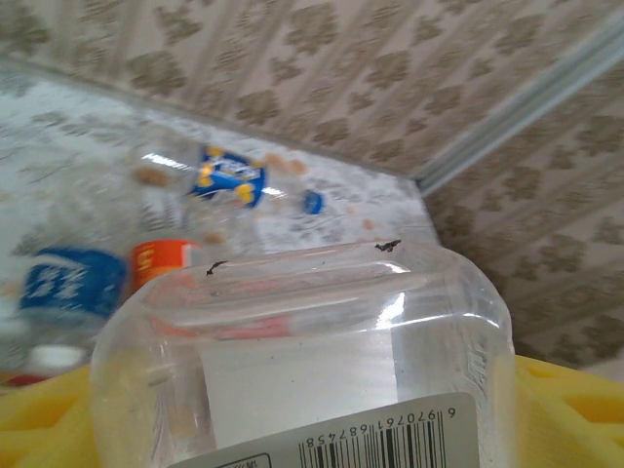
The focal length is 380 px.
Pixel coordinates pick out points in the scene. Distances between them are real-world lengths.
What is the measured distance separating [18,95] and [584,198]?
2.491 feet

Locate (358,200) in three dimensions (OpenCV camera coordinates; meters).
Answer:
(0.070, -0.056, 0.623)

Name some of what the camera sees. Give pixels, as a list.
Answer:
- clear plastic bottle (302, 332)

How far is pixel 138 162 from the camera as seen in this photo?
40.3cm

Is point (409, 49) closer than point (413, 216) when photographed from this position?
Yes

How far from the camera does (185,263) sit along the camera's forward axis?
1.020 ft

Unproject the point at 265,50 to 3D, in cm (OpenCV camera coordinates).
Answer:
(-6.1, -22.7, 46.4)

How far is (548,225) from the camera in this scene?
64.0 cm

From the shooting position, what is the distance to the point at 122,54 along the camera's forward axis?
422 millimetres

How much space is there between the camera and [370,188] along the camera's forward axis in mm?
663

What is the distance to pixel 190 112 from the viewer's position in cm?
50.6

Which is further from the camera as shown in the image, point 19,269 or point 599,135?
point 599,135

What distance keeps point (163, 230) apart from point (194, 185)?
0.055 meters

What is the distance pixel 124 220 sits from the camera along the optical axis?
1.201 feet

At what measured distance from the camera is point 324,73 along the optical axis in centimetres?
51.9

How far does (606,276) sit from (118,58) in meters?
0.729

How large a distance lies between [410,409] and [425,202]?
0.800m

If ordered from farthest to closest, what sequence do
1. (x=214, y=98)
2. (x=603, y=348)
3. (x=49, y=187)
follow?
(x=603, y=348) → (x=214, y=98) → (x=49, y=187)
